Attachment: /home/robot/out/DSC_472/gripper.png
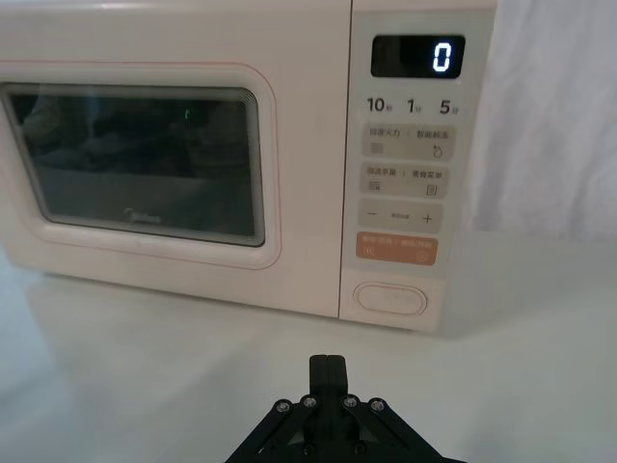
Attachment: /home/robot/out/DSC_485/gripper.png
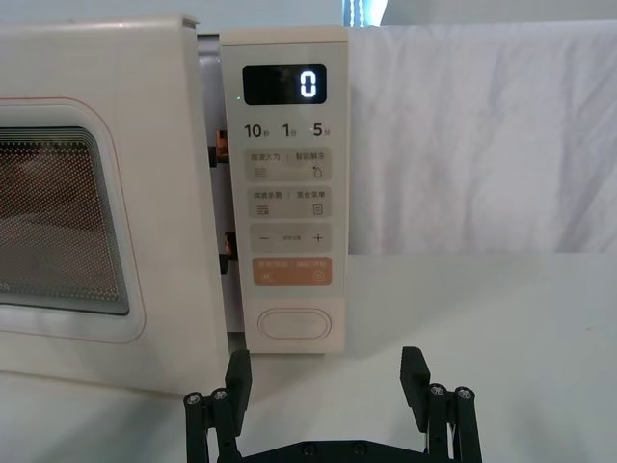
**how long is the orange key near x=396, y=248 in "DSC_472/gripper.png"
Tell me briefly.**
around 0.057 m

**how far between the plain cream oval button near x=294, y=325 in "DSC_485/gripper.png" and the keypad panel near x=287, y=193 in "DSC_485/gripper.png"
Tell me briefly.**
Roughly 0.106 m.

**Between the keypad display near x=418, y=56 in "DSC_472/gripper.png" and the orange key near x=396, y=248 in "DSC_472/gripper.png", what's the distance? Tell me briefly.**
~0.128 m

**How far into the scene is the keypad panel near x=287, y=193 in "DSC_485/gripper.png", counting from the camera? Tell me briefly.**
Roughly 0.260 m from the viewpoint.

